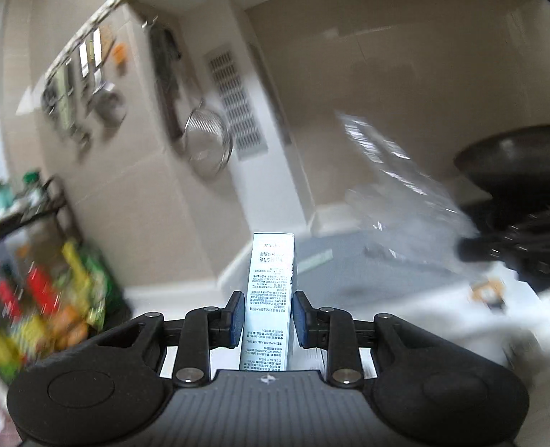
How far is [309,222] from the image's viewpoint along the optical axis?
2.204 feet

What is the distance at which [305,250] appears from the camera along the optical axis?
0.600m

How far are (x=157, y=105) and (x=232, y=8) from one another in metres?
0.363

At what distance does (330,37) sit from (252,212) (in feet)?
1.777

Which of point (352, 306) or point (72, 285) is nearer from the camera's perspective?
point (352, 306)

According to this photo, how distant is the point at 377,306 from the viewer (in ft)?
1.160

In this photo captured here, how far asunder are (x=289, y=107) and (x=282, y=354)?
69.1 cm

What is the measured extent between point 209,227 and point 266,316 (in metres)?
0.405

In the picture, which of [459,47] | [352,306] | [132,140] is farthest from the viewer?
[459,47]

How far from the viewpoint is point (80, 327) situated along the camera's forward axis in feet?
1.443

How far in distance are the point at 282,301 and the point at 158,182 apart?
15.86 inches

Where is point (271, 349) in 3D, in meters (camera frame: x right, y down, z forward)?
(-0.002, 0.067, 0.131)

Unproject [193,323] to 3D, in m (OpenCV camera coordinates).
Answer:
(-0.030, 0.037, 0.091)

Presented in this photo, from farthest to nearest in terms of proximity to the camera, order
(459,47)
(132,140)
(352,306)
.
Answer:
1. (459,47)
2. (132,140)
3. (352,306)

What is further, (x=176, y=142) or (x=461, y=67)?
(x=461, y=67)

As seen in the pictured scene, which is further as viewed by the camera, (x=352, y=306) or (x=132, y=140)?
(x=132, y=140)

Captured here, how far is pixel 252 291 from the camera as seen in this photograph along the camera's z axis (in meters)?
0.151

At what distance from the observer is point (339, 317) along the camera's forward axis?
0.326 ft

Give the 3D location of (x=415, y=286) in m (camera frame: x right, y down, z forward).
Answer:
(0.216, 0.096, 0.359)

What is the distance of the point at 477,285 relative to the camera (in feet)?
0.967

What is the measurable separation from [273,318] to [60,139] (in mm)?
713

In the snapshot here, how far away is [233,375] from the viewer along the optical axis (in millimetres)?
58

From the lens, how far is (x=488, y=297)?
10.40 inches
